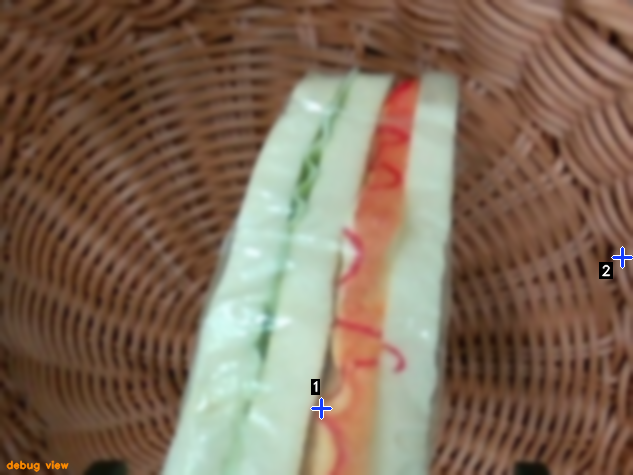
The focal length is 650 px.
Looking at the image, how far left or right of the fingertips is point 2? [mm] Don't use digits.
Right eighty-seven millimetres.
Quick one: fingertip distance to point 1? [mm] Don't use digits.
Forty-three millimetres.
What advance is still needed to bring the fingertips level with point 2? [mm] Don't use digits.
Thirty-nine millimetres.
